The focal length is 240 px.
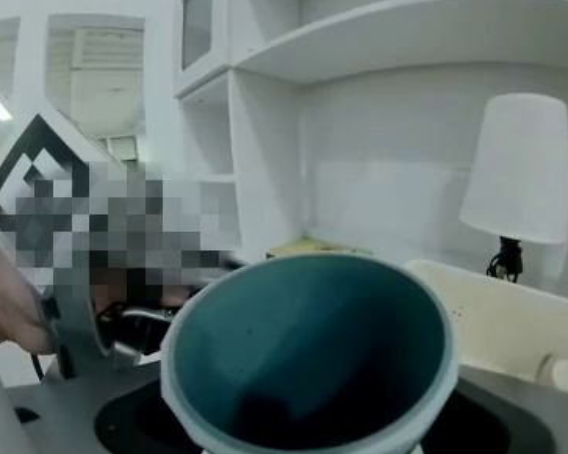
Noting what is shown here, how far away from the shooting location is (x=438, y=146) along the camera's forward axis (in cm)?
44.5

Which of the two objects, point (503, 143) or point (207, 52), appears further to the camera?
point (207, 52)

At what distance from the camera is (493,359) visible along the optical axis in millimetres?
235

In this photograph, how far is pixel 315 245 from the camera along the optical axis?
688 millimetres

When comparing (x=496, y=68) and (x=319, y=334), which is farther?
(x=496, y=68)

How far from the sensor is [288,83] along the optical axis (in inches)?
24.24

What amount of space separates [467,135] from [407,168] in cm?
15.4

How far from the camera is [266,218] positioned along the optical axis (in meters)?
0.650

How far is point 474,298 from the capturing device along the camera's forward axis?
258mm

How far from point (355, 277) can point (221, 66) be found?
590 millimetres

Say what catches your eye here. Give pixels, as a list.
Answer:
- teal cup (309, 371)

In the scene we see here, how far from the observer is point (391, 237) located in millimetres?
573

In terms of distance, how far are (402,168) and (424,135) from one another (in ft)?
0.304

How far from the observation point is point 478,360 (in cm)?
25.3

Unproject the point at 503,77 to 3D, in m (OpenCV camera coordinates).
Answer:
(0.421, -0.315, 0.311)

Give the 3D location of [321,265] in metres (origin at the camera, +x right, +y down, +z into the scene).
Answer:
(0.014, 0.014, 0.087)

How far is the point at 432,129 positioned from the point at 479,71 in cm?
16.3

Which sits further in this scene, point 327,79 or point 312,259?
point 327,79
